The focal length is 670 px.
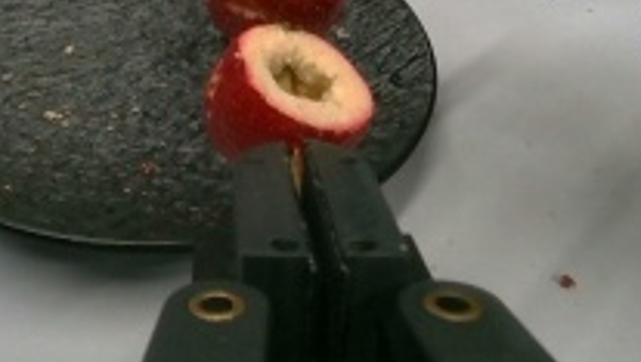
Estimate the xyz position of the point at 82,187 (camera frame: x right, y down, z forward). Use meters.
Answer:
(-0.072, 0.002, 0.196)

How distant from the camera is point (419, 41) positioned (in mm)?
266

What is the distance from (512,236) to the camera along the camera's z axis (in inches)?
9.19

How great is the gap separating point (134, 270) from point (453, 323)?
145mm

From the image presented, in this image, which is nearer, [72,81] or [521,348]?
[521,348]

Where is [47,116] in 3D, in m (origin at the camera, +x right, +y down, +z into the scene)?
(-0.093, -0.022, 0.219)

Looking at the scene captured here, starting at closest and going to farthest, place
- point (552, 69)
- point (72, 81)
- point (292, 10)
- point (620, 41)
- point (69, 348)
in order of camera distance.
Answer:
point (292, 10) → point (69, 348) → point (72, 81) → point (552, 69) → point (620, 41)

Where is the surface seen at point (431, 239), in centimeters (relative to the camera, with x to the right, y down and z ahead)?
(3.5, 1.9, 22.7)

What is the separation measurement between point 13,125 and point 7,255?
0.151ft

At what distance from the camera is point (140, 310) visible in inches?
7.39

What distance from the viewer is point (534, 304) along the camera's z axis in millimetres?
215

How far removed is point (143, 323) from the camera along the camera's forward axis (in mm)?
185

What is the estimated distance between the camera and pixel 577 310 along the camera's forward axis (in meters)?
0.216

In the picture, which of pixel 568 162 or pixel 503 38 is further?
pixel 503 38

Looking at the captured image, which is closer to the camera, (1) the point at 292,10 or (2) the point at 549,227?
(1) the point at 292,10

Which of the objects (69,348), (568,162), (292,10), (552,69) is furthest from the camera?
(552,69)

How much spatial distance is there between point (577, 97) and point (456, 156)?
73mm

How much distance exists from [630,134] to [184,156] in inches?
7.01

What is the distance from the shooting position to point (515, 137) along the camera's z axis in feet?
0.888

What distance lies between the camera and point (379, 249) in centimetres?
7.9

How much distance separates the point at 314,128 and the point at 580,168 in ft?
0.549

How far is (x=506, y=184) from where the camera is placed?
0.251 metres
